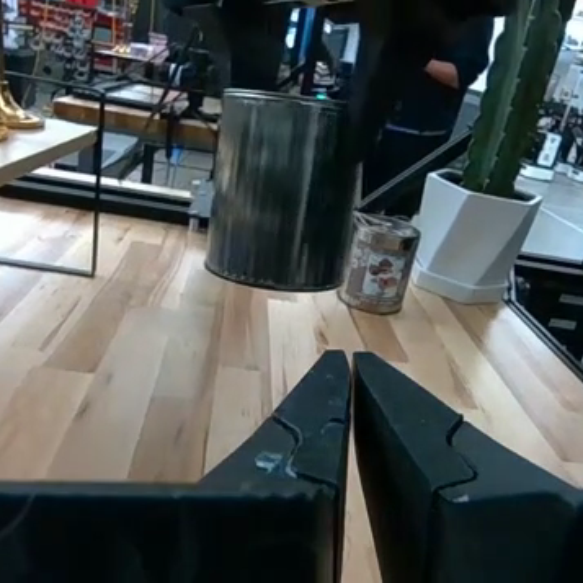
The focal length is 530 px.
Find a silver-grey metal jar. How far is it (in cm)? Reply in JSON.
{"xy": [284, 175], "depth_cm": 24.1}
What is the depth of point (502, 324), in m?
0.64
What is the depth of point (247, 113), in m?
0.24
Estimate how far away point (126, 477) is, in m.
0.31
